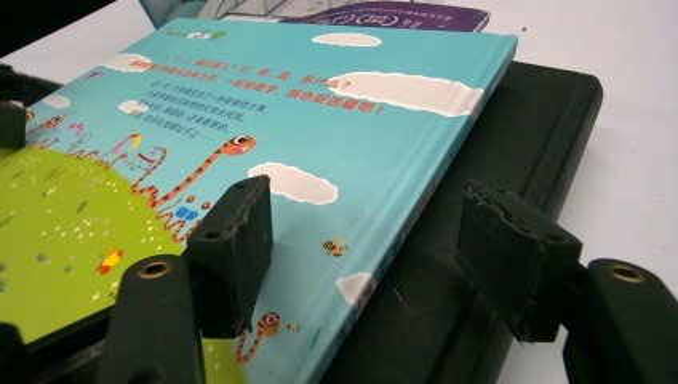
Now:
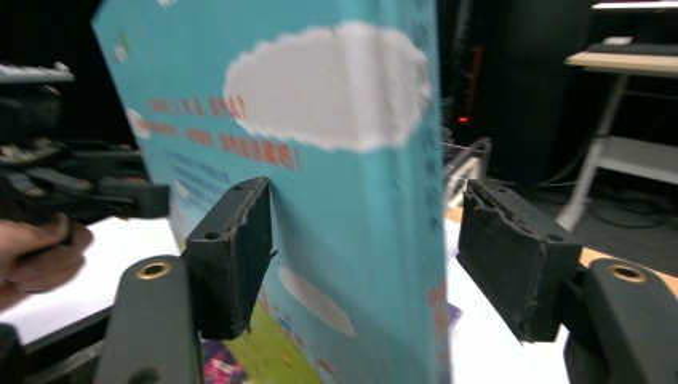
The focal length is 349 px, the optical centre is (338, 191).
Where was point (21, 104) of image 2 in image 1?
out of view
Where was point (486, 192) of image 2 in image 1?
on the gripper
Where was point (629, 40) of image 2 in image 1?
out of view
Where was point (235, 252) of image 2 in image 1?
on the gripper
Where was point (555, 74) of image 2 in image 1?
out of view
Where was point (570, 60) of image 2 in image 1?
out of view
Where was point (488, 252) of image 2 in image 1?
on the gripper
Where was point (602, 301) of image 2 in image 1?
on the gripper
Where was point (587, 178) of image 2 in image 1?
out of view
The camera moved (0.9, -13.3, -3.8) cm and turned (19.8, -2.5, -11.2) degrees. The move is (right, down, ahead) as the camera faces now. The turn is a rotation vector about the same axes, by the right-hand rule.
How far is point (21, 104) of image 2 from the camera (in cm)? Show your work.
In image 1: out of view, so can't triangulate
Depth ≈ 22.4 cm
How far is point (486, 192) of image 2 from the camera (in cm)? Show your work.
In image 1: it moves with the camera, so can't triangulate
Depth ≈ 8.8 cm
